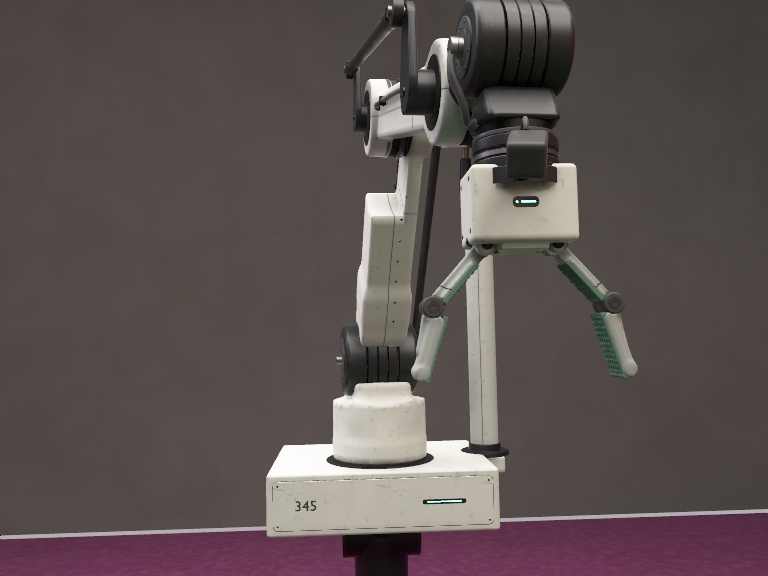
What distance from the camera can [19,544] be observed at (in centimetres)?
399.6

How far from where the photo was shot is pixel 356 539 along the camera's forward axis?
1226 mm

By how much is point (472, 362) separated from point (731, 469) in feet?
12.702

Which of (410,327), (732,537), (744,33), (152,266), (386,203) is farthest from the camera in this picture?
(744,33)

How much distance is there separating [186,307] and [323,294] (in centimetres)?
85.2

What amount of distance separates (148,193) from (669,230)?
3334 millimetres

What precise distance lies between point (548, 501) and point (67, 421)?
3010 millimetres

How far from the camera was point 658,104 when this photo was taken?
4.555 m

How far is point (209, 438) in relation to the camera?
428.0cm

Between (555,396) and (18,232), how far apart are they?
11.484ft

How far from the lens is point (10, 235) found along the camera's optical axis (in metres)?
4.295

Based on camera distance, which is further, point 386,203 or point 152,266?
point 152,266

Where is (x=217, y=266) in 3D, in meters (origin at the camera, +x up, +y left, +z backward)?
(0.134, 1.040, -4.347)

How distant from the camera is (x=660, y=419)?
4.428m

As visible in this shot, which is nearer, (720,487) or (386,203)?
(386,203)

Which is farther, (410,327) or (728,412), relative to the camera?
(728,412)

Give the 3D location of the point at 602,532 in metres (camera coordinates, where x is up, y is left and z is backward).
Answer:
(-1.406, -1.256, -4.000)

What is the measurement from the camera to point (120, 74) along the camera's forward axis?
14.403ft

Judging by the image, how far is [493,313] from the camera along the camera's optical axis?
4.312 feet

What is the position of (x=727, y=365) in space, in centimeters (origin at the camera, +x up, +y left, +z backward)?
(-49.8, -220.8, -447.1)

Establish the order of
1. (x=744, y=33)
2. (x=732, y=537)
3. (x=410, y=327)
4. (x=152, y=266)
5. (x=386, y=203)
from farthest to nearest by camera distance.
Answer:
1. (x=744, y=33)
2. (x=152, y=266)
3. (x=732, y=537)
4. (x=410, y=327)
5. (x=386, y=203)

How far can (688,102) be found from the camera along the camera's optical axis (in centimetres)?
456.6

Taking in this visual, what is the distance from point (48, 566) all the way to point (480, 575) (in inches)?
87.31
